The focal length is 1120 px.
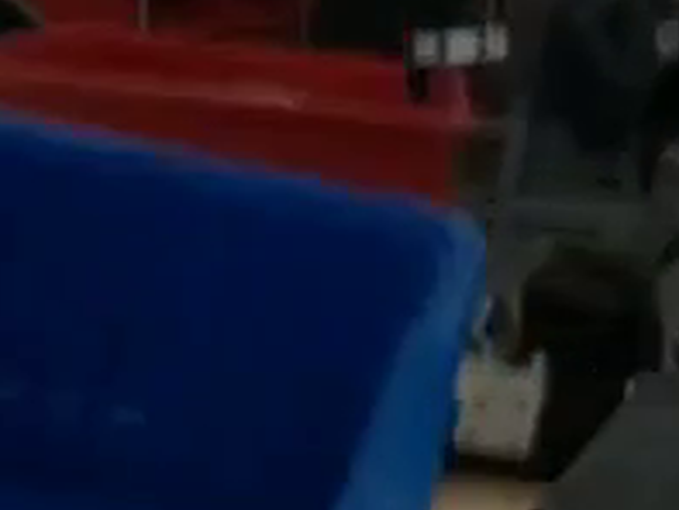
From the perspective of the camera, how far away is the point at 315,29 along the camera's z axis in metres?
4.061

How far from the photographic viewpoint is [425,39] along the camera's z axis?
0.568m

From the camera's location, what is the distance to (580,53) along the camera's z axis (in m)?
0.502

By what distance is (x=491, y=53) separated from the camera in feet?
1.825

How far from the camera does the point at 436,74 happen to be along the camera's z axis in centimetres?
58.8

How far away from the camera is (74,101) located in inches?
49.40

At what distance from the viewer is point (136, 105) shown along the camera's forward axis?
1245 mm

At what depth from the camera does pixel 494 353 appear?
2.579 feet

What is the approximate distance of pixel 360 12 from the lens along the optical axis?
4.021 m
